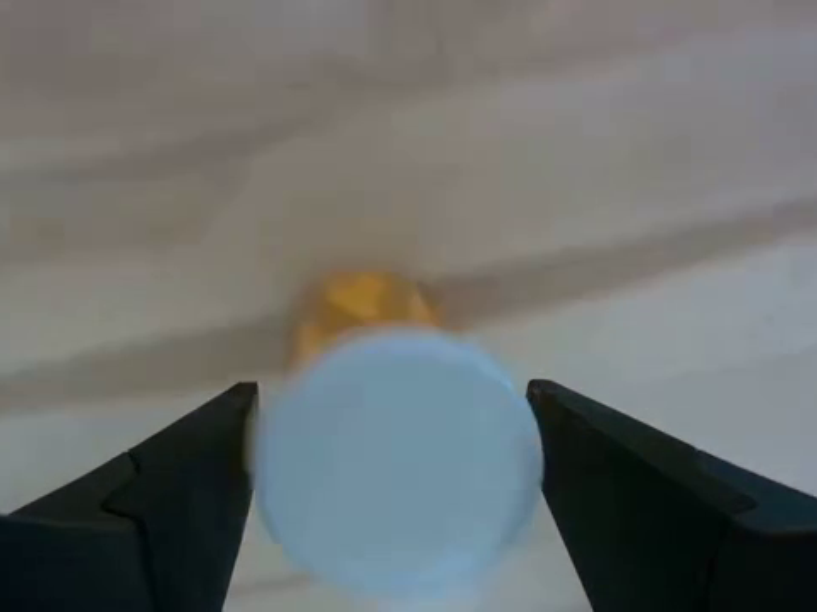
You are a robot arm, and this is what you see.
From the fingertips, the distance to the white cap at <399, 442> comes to 29 millimeters.
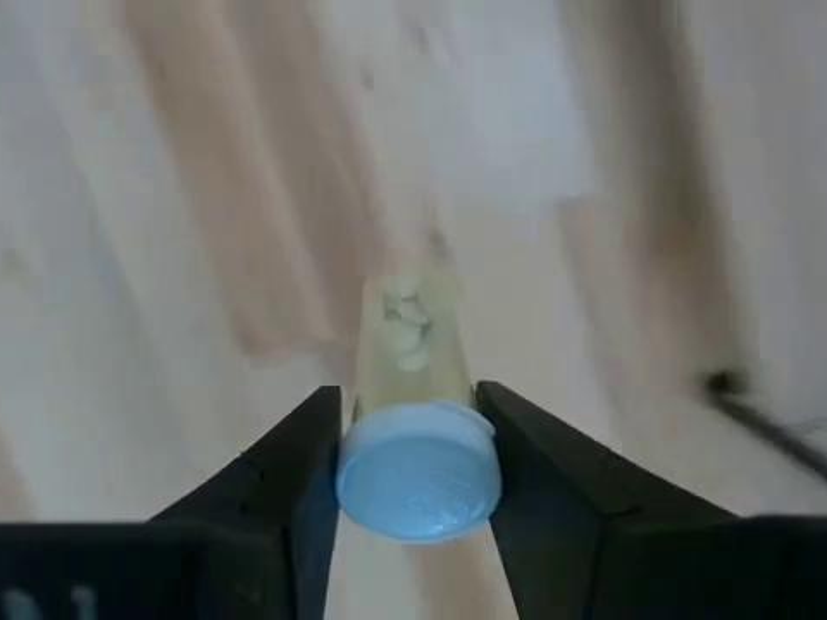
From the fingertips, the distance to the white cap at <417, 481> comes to 26 millimeters.
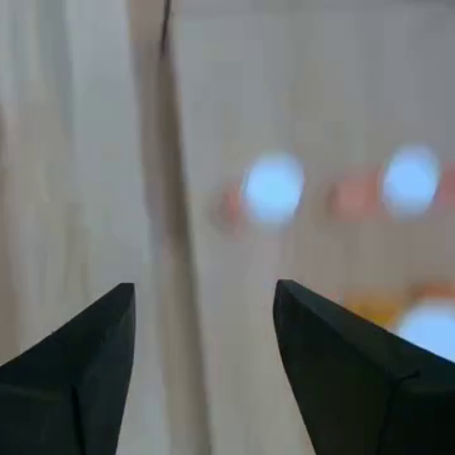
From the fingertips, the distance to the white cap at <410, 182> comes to 140 millimeters.
